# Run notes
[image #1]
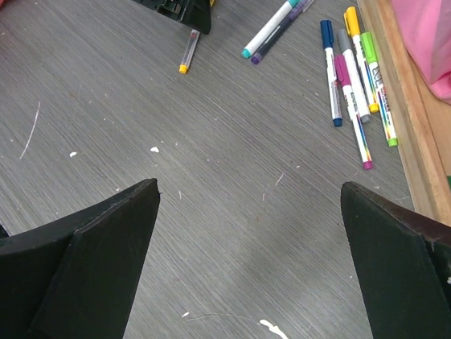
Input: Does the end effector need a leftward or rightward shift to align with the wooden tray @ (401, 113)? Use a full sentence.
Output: To center on the wooden tray @ (401, 113), the arm must translate right.
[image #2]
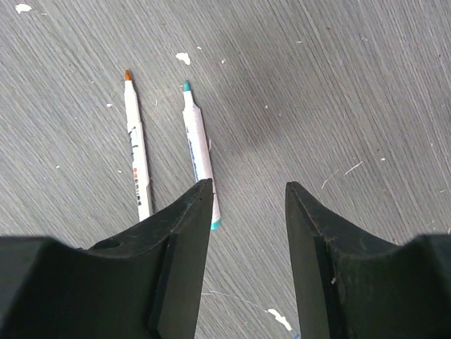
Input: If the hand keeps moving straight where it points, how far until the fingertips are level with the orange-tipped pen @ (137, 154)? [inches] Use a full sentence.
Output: Only counting the approach direction, the orange-tipped pen @ (137, 154) is forward of the fingertip plane by 2.3 in.
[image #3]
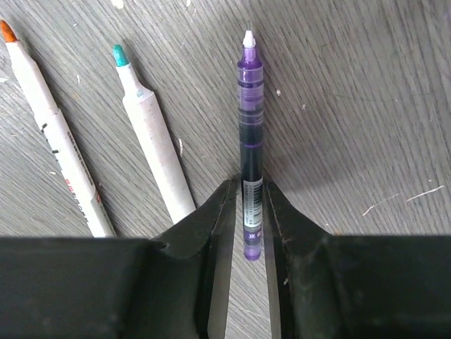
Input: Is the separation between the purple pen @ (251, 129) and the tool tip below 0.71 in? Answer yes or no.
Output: no
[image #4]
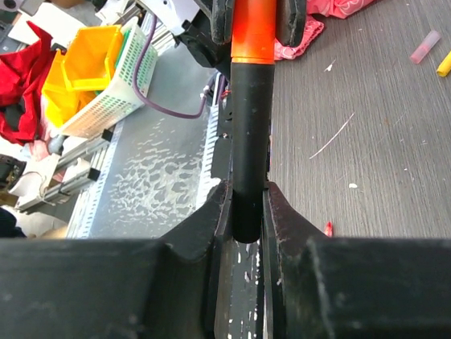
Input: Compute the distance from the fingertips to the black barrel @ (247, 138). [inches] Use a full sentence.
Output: The black barrel @ (247, 138) sits 1.6 in from the gripper's fingertips.
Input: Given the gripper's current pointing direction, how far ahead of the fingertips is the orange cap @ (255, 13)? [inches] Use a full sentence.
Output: The along-axis distance from the fingertips to the orange cap @ (255, 13) works out to 0.8 in.
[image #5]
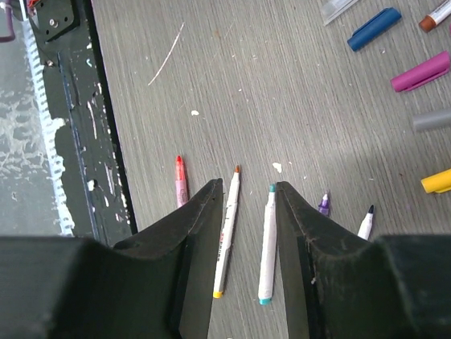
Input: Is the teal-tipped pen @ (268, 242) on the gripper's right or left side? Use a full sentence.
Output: Aligning the TCP with the teal-tipped pen @ (268, 242) requires a shift to the right.
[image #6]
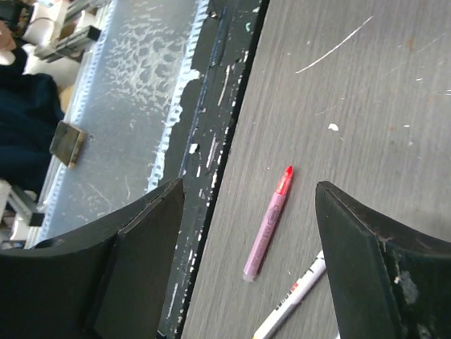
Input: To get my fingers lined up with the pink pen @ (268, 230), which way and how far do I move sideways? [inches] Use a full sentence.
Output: The left/right gap between the gripper fingers and the pink pen @ (268, 230) measures 0.6 in to the right.
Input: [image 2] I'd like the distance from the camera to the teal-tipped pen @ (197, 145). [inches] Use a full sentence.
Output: The picture puts the teal-tipped pen @ (197, 145) at a depth of 9.0 in.
